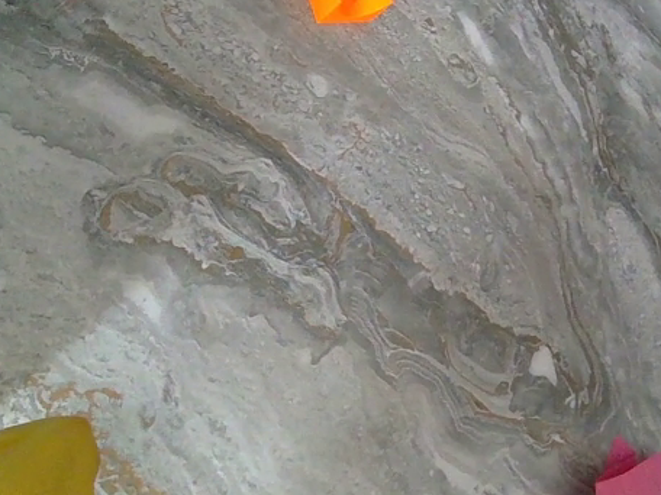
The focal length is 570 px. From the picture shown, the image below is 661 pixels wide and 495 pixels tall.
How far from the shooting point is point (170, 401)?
0.19m

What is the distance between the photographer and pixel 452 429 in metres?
0.25

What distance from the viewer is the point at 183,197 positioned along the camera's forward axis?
0.677 feet

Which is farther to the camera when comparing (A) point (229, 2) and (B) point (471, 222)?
(B) point (471, 222)

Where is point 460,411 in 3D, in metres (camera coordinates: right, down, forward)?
(0.059, 0.074, 0.254)

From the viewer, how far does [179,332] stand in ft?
0.65

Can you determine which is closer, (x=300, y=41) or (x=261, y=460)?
(x=261, y=460)

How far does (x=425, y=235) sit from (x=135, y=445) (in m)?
0.15

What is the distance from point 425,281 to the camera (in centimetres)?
25.7

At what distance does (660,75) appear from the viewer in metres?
0.41

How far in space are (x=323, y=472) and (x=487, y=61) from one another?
228 millimetres

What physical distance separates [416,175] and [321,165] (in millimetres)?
52

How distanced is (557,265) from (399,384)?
128 mm

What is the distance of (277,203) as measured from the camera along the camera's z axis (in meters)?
0.23

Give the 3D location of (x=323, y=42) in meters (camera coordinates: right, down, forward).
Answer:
(-0.003, -0.091, 0.252)

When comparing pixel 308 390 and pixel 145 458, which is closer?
pixel 145 458

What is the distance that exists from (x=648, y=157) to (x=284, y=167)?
0.29m

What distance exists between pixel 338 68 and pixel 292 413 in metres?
0.15

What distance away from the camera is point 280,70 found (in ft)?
0.78

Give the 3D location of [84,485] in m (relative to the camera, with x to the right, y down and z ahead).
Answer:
(-0.040, 0.039, 0.095)

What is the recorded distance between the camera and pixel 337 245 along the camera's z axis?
9.30 inches

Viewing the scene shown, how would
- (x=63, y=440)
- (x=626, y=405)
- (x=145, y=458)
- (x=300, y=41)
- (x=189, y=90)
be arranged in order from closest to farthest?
(x=63, y=440) → (x=145, y=458) → (x=189, y=90) → (x=300, y=41) → (x=626, y=405)

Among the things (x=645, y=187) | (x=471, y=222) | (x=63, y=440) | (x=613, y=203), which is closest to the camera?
(x=63, y=440)
